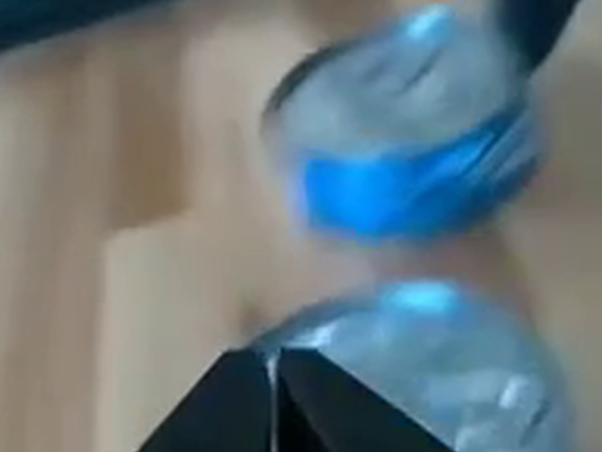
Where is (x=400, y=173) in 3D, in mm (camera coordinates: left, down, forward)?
(-30, -16, 315)

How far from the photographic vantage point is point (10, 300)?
35.4cm

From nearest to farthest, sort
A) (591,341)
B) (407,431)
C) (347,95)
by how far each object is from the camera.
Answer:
(407,431) < (591,341) < (347,95)

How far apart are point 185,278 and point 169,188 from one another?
0.187 feet

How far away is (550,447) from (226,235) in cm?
16.4

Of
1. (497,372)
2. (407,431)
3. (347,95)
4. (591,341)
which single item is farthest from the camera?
(347,95)

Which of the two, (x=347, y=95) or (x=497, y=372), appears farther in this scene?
(x=347, y=95)

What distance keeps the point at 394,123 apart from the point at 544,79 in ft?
0.26

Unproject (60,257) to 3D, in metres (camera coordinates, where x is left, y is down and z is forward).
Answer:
(0.090, 0.012, 0.369)

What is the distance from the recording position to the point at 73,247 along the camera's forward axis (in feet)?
1.22

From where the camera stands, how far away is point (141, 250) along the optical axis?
0.36 meters

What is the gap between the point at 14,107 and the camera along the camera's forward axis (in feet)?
1.58

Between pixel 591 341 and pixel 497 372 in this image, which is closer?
pixel 497 372

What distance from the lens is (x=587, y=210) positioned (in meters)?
0.31

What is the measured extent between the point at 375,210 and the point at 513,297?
0.05 m

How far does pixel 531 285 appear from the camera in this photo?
0.29 metres

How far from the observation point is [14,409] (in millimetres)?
308

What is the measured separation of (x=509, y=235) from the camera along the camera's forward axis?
0.32 meters

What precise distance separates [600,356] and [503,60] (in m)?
0.11

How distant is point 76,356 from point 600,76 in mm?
206

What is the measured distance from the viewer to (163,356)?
31.0cm

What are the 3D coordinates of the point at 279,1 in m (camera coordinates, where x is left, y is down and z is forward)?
(0.012, -0.109, 0.493)
